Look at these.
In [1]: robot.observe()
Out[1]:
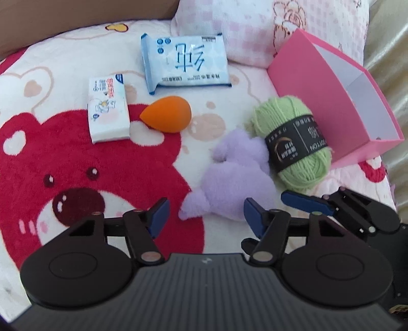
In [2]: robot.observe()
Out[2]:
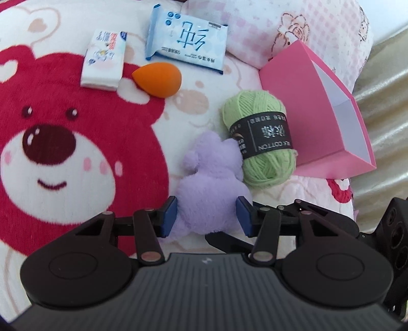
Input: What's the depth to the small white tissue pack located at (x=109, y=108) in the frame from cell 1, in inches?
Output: 6.7 inches
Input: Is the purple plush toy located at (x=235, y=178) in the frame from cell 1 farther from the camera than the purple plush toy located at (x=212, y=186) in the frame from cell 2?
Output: Yes
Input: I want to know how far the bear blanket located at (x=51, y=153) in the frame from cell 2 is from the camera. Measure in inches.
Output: 4.8 inches
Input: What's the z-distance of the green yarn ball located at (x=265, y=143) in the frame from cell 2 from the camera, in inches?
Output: 7.0 inches
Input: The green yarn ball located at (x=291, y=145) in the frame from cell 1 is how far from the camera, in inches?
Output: 7.1 inches
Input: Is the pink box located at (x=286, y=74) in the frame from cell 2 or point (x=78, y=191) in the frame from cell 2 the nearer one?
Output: Point (x=78, y=191) in the frame from cell 2
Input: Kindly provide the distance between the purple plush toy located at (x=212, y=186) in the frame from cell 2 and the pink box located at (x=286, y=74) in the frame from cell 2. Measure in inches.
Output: 9.1 inches
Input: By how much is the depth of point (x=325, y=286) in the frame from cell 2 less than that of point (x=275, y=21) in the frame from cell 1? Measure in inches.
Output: 8.2 inches
